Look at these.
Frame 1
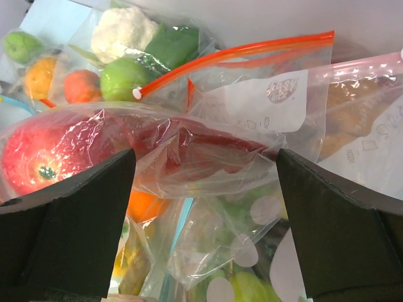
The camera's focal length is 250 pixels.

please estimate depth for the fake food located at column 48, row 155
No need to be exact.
Estimated at 16cm.
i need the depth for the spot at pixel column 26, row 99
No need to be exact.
That's 45cm.
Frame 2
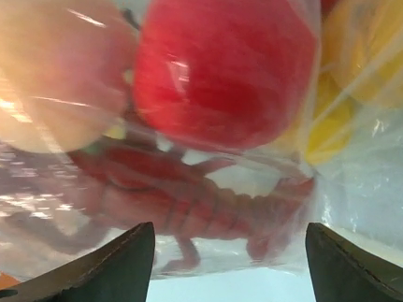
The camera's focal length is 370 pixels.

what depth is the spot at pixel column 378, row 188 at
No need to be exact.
21cm or so.
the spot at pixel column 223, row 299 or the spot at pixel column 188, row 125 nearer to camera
Pretty sure it's the spot at pixel column 188, row 125.
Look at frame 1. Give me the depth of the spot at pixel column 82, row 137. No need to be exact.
About 15cm from the camera.
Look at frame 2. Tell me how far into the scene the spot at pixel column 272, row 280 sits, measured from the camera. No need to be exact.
The depth is 30cm.
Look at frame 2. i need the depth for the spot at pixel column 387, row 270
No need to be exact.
8cm.
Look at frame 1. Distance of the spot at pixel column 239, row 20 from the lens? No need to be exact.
Looks like 23cm.
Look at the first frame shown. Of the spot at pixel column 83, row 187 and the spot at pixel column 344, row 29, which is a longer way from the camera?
the spot at pixel column 344, row 29
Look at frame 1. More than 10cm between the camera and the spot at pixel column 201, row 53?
yes
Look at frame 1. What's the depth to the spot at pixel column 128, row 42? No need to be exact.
Estimated at 32cm.
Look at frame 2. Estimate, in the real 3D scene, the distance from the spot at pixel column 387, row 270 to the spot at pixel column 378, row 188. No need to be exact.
Close to 14cm.
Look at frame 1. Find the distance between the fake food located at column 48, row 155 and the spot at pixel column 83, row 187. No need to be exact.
Close to 8cm.
